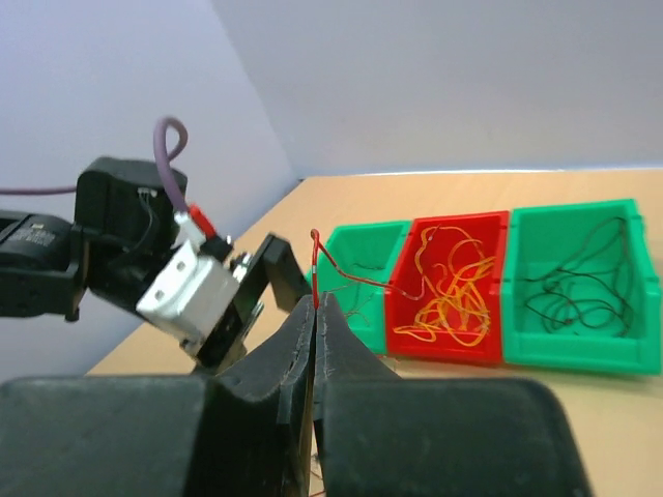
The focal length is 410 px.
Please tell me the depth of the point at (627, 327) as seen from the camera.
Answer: 0.375 m
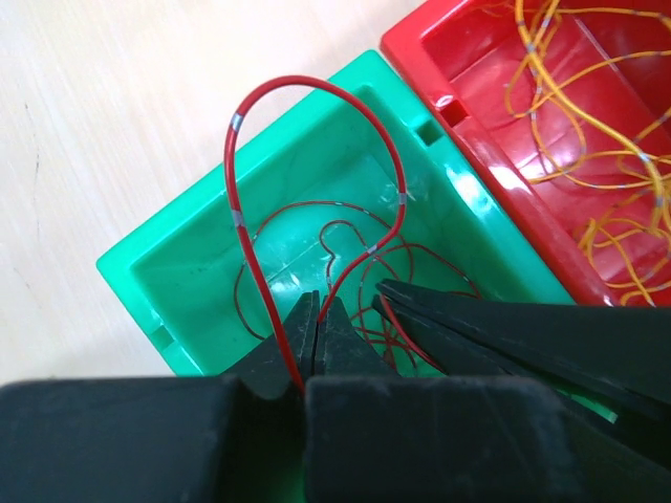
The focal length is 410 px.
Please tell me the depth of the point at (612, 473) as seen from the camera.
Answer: 0.062 m
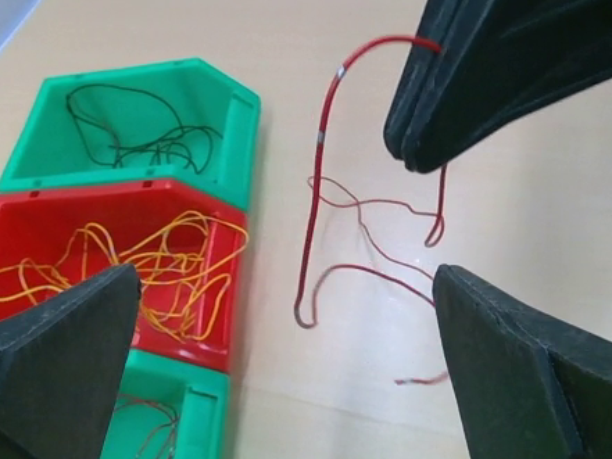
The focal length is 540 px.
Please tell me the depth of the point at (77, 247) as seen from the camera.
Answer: 0.432 m
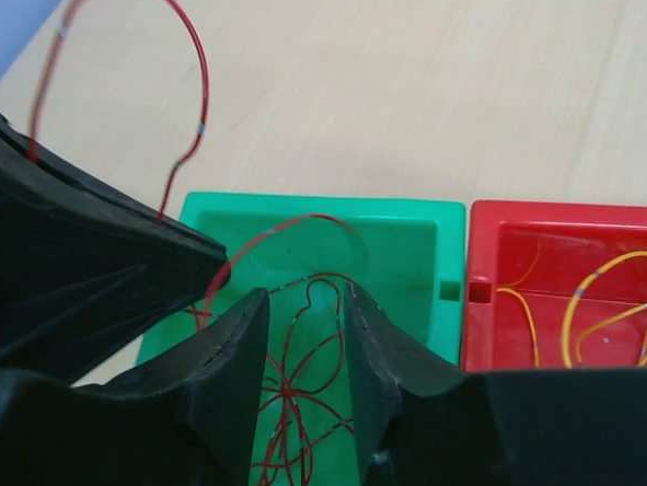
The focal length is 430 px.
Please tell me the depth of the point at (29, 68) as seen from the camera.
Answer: 0.415 m
